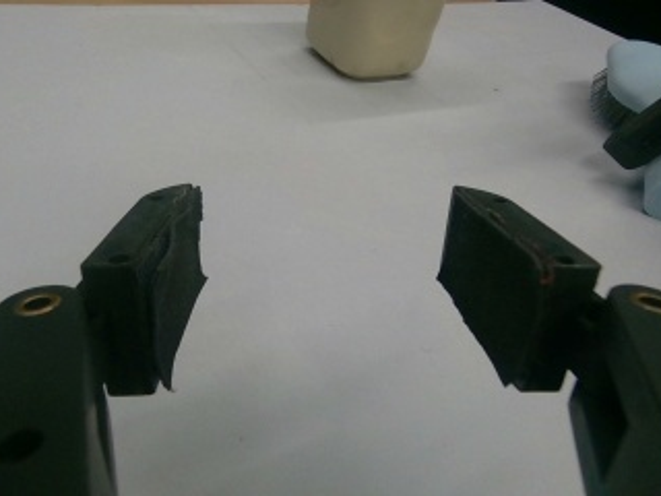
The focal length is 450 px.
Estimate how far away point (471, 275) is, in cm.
9.8
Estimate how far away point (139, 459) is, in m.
0.13
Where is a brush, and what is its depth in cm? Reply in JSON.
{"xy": [645, 69], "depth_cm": 35.1}
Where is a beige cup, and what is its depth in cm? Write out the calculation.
Pixel: (370, 36)
Edge pixels: (308, 39), (430, 39)
Span in the image = 430 - 308 = 122 px
True span ≈ 9.4 cm
Depth = focal length · true span / span in the image = 450 · 9.4 / 122 = 34.7 cm
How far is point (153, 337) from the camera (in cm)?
8.1
